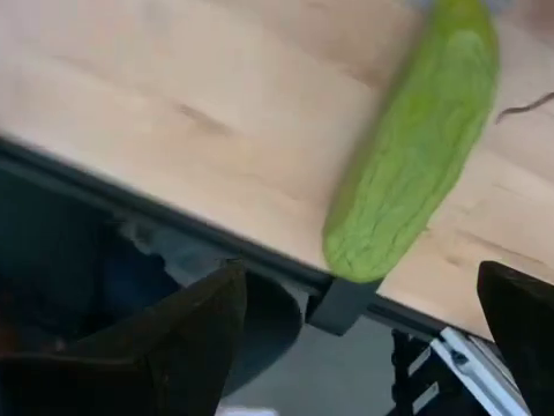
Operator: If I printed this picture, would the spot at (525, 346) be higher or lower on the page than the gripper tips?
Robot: lower
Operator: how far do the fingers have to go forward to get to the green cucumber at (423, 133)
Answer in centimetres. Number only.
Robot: 5.9
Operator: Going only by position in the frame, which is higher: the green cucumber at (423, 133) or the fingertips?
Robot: the green cucumber at (423, 133)
